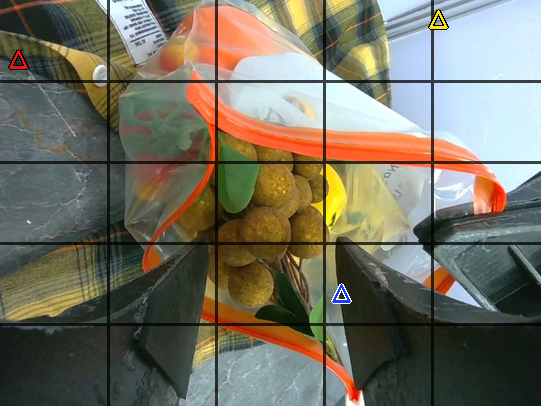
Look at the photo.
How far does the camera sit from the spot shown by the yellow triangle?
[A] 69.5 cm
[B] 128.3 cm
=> [A] 69.5 cm
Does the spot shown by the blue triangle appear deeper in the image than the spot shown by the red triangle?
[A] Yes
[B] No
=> [B] No
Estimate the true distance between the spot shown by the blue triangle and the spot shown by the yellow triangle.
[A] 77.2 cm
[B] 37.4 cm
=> [A] 77.2 cm
